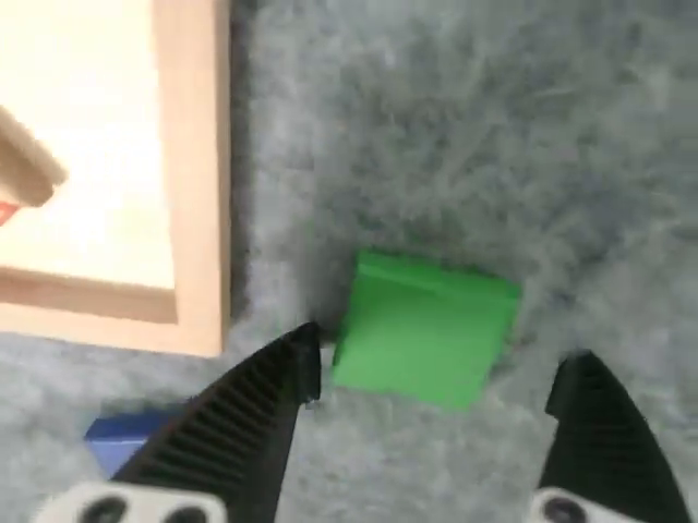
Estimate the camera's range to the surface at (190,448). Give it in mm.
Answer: Maybe 86 mm.
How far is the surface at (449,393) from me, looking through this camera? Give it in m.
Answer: Close to 0.119 m.
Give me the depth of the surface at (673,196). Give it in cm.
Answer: About 9.8 cm from the camera.
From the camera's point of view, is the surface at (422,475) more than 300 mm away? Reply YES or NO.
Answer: NO
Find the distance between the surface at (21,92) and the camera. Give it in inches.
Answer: Roughly 3.7 in from the viewpoint.
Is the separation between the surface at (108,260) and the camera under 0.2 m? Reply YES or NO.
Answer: YES
